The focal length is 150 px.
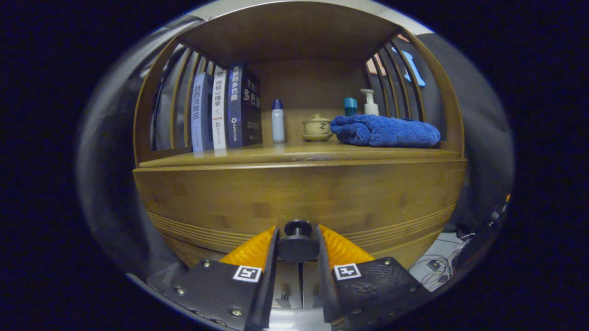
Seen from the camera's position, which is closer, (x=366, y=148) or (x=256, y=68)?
(x=366, y=148)

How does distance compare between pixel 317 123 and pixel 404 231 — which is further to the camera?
pixel 317 123

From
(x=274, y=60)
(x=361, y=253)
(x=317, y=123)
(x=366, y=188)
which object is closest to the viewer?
(x=361, y=253)

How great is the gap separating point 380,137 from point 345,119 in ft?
0.35

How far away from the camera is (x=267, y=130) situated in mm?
467

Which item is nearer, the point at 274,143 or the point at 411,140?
the point at 411,140

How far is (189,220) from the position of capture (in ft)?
0.47

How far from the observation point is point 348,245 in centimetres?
10.0

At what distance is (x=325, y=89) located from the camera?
0.43 metres

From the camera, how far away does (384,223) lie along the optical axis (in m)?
0.14

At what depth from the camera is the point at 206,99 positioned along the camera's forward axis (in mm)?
286

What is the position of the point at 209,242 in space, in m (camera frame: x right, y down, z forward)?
(-0.113, 0.103, 0.146)

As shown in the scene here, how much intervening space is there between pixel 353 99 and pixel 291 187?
1.224 ft

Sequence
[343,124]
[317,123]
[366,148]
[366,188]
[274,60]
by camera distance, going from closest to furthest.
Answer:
[366,188] → [366,148] → [343,124] → [317,123] → [274,60]

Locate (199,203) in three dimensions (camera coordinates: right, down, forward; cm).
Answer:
(-10.9, 4.1, 13.7)

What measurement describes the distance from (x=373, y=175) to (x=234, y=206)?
0.14 metres

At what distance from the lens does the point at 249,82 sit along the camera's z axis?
0.33 m

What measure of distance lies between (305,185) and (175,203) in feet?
0.55

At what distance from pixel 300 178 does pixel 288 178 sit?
0.01 m

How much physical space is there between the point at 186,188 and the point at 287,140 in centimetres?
38.1

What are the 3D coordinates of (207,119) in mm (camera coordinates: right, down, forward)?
(-227, -150, 305)

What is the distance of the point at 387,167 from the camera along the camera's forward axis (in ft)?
0.41

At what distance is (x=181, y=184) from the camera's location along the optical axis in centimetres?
13.2
